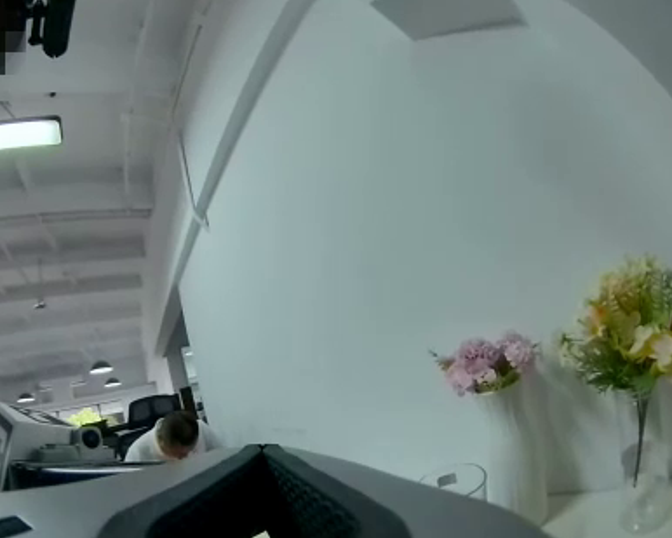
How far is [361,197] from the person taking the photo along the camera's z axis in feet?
2.027

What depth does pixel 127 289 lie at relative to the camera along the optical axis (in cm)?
338.4

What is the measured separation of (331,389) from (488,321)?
43.4cm

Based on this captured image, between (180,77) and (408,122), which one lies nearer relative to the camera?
(408,122)

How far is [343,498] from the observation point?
0.059 m

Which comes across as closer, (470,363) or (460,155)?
(470,363)

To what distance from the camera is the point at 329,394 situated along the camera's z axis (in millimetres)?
677

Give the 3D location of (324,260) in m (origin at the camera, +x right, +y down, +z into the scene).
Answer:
(-0.029, -0.023, 0.706)

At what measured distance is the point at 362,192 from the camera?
2.017ft

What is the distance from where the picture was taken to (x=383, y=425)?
20.97 inches

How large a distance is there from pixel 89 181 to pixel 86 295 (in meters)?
2.239

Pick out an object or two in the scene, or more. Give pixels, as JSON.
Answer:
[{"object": "cup", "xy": [456, 479]}]

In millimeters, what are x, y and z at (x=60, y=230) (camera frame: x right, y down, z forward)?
(-3373, -649, 2189)

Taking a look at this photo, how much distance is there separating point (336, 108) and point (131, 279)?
4.346 meters

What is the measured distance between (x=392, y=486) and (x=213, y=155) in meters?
1.361

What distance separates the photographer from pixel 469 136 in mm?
447

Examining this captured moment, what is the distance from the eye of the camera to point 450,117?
0.469m

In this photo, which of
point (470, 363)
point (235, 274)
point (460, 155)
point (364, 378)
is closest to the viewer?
point (470, 363)
